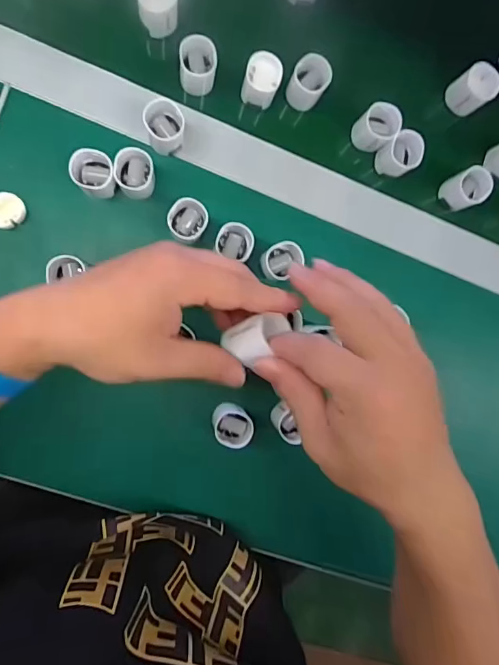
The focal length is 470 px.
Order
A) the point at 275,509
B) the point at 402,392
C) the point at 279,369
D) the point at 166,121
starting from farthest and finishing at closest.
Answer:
1. the point at 275,509
2. the point at 166,121
3. the point at 279,369
4. the point at 402,392

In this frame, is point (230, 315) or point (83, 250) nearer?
point (230, 315)

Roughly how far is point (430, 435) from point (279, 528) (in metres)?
0.22

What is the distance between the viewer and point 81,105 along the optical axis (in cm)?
37.7

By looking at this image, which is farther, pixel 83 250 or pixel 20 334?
pixel 83 250

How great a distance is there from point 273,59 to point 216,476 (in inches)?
13.80

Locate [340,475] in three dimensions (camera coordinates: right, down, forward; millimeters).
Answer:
(51, 80, 263)

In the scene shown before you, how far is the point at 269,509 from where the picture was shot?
0.42m

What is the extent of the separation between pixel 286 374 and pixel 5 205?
26.3cm

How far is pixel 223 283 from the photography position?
0.844ft

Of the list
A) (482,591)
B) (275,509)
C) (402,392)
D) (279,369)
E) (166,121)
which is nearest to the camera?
(402,392)

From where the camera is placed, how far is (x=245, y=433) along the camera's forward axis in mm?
392

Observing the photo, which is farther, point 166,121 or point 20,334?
point 166,121

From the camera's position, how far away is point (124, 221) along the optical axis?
390 millimetres

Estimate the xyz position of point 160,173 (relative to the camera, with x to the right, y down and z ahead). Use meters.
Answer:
(-0.074, -0.132, 0.388)

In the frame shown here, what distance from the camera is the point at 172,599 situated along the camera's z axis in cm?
32.4

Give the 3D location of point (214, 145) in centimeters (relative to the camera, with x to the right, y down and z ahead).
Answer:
(-2.9, -15.6, 39.2)

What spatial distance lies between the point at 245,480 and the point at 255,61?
0.35 metres

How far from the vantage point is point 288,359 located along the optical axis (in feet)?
0.87

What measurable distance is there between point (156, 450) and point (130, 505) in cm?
5.2

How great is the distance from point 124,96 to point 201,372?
0.26 m

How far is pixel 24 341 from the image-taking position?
0.25 meters

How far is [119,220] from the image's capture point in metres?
0.39
